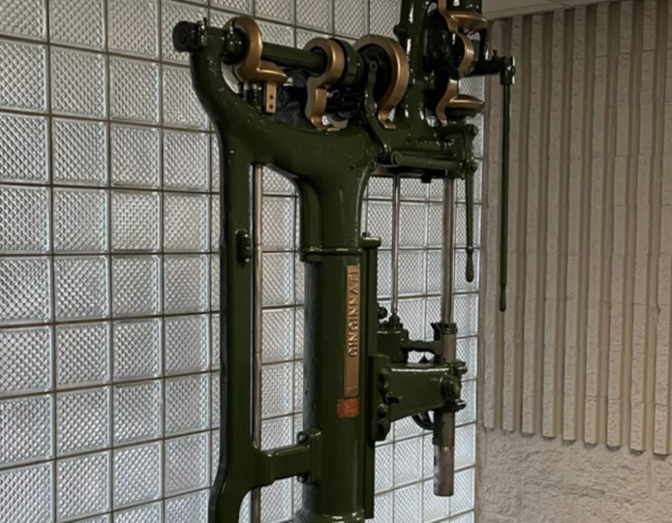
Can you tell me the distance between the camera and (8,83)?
223 cm

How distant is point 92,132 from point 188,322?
59 cm

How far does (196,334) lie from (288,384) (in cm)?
41

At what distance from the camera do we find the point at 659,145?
126 inches

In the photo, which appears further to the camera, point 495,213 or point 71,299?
point 495,213

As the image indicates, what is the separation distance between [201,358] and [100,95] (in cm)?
78

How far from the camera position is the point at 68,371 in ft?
7.77

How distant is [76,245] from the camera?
238cm

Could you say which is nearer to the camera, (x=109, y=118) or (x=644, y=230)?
(x=109, y=118)

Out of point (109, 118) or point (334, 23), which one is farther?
point (334, 23)

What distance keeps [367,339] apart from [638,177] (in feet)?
4.83

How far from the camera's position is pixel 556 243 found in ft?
11.4

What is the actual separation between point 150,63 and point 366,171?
741 millimetres

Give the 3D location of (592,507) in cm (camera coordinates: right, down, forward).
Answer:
(93, 90, 340)

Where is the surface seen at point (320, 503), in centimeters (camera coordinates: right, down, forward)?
(-4, 56, 217)

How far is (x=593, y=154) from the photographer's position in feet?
11.1

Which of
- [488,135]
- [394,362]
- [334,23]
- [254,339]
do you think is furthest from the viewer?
[488,135]

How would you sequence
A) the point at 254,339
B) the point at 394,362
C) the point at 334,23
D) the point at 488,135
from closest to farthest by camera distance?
the point at 254,339
the point at 394,362
the point at 334,23
the point at 488,135

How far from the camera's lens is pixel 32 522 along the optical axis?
230 cm

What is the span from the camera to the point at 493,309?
12.0 ft

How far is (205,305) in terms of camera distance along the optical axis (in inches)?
106

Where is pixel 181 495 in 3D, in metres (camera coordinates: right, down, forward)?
(-0.43, 0.66, 2.65)

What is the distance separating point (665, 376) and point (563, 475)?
22.0 inches
